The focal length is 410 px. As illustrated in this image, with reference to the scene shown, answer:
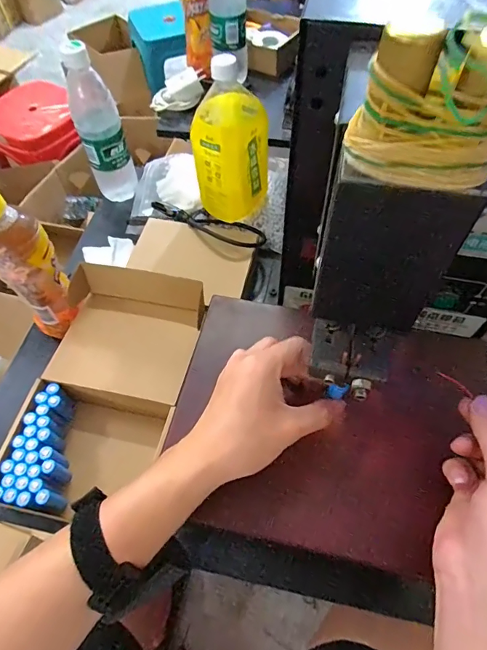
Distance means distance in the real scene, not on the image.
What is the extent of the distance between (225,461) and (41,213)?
115.1cm

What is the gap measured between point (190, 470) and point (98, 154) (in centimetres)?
51.5

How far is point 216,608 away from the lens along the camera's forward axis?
968 millimetres

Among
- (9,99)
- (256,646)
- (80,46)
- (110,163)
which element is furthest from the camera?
(9,99)

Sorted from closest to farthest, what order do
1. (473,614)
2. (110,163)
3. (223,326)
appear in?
(473,614) < (223,326) < (110,163)

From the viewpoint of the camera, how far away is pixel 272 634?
38.01 inches

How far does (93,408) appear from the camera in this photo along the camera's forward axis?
1.626 ft

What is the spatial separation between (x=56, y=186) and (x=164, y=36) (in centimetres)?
80.5

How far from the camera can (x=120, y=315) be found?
516mm

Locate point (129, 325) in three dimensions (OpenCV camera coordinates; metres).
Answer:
(-0.141, 0.000, 0.514)

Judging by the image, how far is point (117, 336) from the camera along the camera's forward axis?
1.669 feet

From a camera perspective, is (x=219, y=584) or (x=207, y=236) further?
(x=219, y=584)

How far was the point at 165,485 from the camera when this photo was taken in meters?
0.285

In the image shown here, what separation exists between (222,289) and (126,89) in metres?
1.535

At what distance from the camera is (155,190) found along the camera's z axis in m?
0.684

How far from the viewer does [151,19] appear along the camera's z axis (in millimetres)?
1599

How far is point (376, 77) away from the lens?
0.160 meters

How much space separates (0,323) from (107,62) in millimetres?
1191

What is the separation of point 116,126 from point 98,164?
0.211 ft

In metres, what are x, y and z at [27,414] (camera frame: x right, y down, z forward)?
(-0.234, 0.098, 0.450)

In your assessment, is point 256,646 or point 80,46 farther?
point 256,646

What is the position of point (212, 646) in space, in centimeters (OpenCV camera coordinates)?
(-6.9, 71.8, 92.7)

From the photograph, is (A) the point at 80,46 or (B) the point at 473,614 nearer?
(B) the point at 473,614
